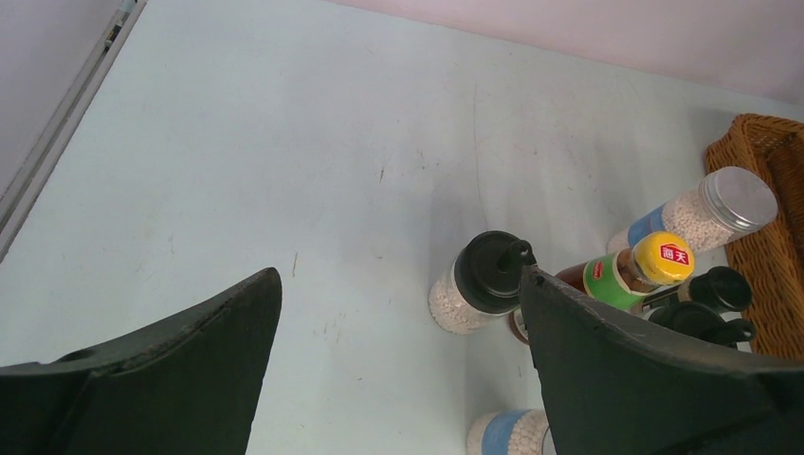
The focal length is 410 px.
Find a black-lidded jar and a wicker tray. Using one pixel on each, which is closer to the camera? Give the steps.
Black-lidded jar: pixel (476, 289), depth ≈ 30.5 cm
Wicker tray: pixel (758, 255), depth ≈ 45.6 cm
Comparison: 30.5 < 45.6
Closer: black-lidded jar
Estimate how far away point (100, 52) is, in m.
0.501
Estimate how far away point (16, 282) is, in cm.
34.6
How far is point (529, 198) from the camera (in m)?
0.480
